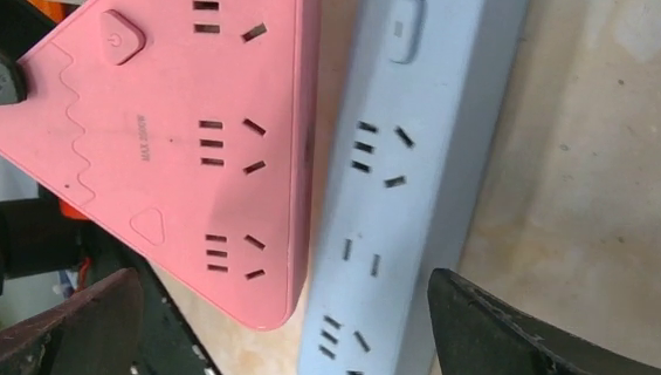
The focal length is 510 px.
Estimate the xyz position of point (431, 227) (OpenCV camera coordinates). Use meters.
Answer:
(0.029, 0.012, 0.147)

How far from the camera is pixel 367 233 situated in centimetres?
16.2

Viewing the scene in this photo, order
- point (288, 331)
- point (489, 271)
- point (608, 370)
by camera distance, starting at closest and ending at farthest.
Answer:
1. point (608, 370)
2. point (489, 271)
3. point (288, 331)

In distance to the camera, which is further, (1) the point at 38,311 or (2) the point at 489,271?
(1) the point at 38,311

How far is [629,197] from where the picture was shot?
0.135 metres

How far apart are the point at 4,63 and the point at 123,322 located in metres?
0.091

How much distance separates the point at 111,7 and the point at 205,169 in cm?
5.4

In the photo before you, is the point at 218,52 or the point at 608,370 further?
the point at 218,52

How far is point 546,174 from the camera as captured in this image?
149 mm

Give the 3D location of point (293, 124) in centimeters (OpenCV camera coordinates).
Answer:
(-1.1, -1.9, 15.2)

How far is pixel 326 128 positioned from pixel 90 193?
9.4 centimetres

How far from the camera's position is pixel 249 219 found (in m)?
0.166

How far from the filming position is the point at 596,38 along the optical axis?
137 millimetres

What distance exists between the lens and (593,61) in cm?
13.8

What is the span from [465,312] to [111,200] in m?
0.122

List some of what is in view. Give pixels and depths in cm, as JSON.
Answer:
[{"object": "pink strip", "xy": [190, 124], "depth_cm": 15.6}, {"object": "blue strip", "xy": [399, 183], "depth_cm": 15.1}]

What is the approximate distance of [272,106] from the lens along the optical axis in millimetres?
150

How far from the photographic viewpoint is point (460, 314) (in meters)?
0.124
